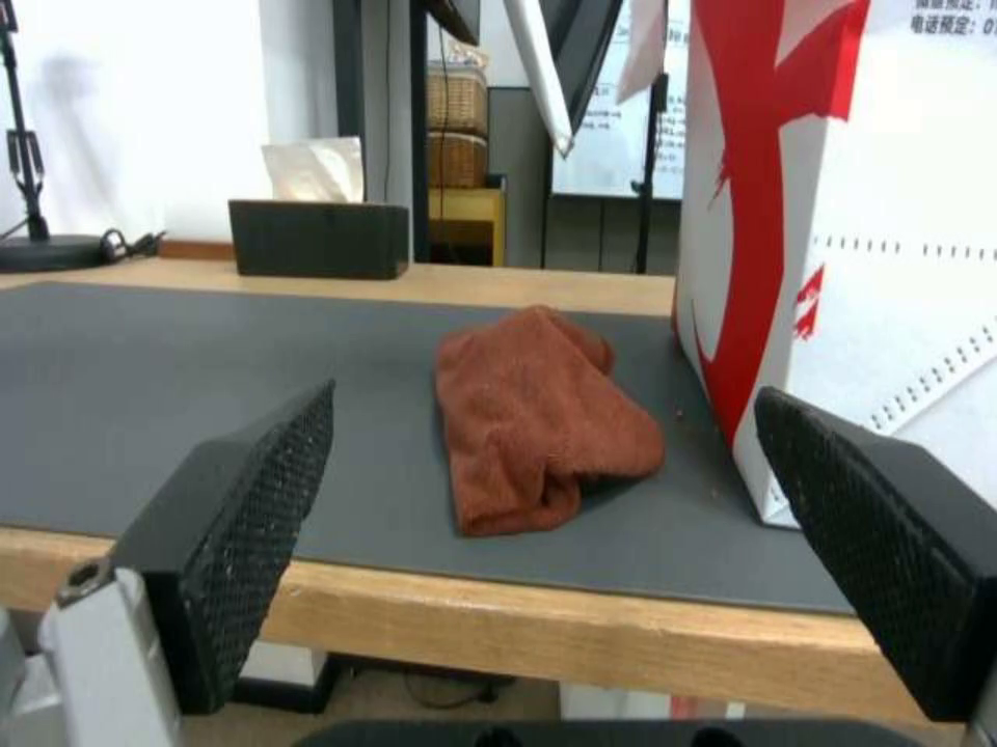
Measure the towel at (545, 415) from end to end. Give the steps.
Physical size: about 8.9 cm
Edges: (448, 449), (620, 390)
Apparent size = sqrt((620 - 448)^2 + (449 - 390)^2) = 182 px
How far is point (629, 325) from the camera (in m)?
0.523
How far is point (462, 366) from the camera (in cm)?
28.9
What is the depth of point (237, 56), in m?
0.807
